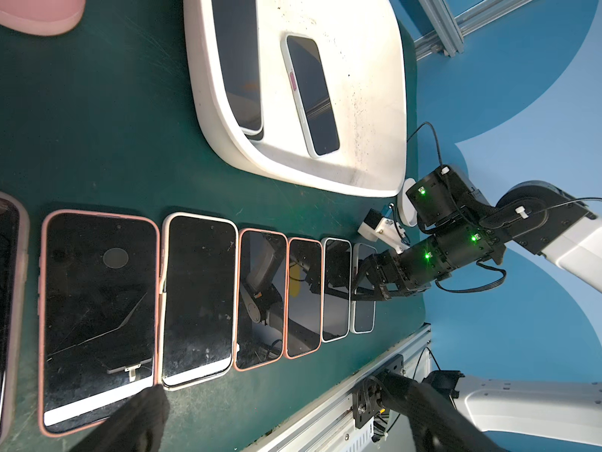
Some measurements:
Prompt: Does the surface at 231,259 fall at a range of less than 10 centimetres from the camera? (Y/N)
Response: N

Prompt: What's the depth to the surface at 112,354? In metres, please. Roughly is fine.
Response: about 0.18 metres

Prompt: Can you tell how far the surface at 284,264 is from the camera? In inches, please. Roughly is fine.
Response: about 13 inches

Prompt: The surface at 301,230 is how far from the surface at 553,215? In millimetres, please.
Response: about 275 millimetres

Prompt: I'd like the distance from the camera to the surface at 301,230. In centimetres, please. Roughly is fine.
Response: about 36 centimetres

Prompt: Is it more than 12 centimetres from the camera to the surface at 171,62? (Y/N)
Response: Y

